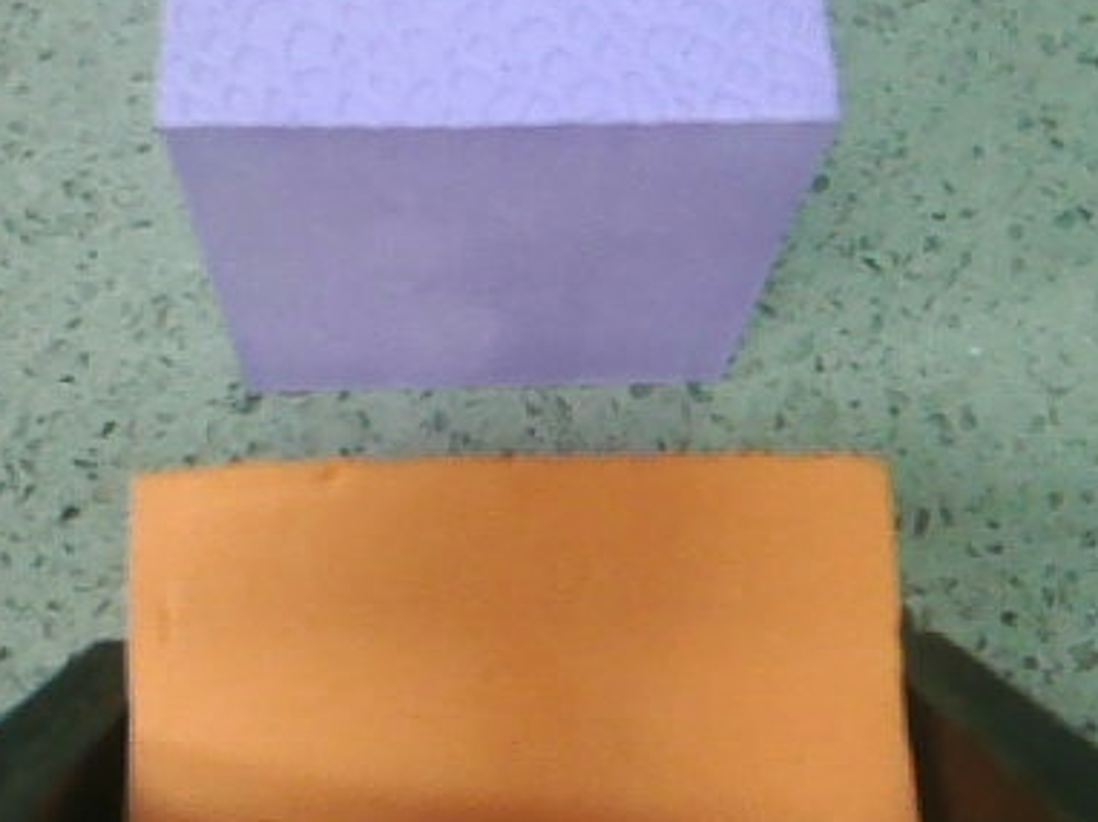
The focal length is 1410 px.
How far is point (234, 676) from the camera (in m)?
0.099
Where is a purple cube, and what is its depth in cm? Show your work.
Location: (501, 76)
Opposite edges: (162, 83), (834, 83)
Apparent size = 834 - 162 = 672 px
Physical size: about 5.9 cm
Distance = focal length * physical size / apparent size = 1410 * 5.9 / 672 = 12.4 cm
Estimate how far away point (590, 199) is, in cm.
13.5
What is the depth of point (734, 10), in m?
0.128
